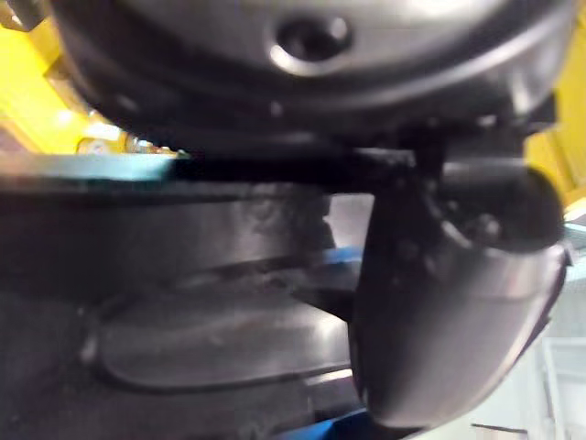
(1) From this vantage point, how far off is the surface at (98, 168)?
[A] 6.3 cm
[B] 12.5 cm
Solution: A
(2) Order the surface at (493, 170) and the surface at (234, 391) by distance to the camera: which is closest?
[A] the surface at (493, 170)
[B] the surface at (234, 391)
Solution: A
(3) Determine the distance from the surface at (234, 391) to the surface at (280, 277).
[A] 17.9 cm
[B] 8.9 cm
[C] 4.5 cm
[D] 35.8 cm
Solution: C
